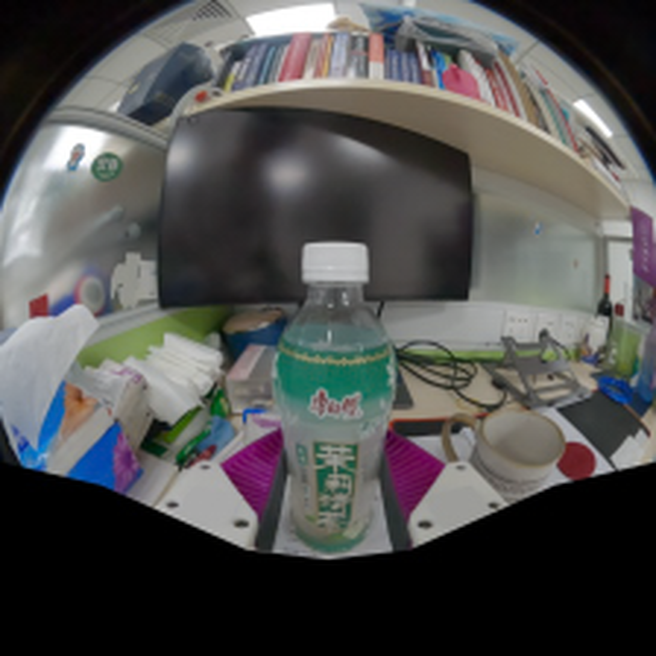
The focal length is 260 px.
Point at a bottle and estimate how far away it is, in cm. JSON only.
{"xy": [335, 364], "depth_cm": 9.5}
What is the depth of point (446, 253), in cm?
42.1
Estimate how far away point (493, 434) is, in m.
0.18
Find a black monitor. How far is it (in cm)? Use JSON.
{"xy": [244, 188], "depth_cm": 31.7}
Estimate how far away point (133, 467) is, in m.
0.15
